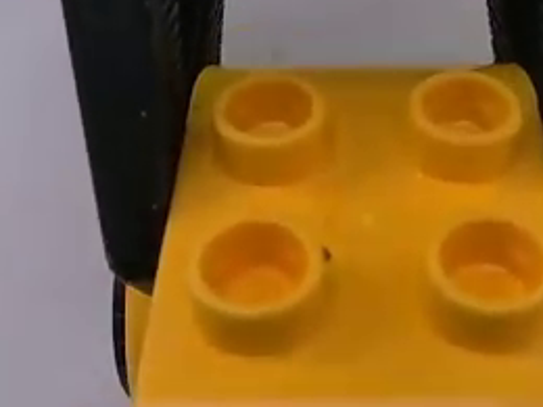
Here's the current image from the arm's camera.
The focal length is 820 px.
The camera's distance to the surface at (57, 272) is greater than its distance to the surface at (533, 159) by three inches.
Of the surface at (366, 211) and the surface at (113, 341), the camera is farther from the surface at (113, 341).
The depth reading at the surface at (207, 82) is three inches.
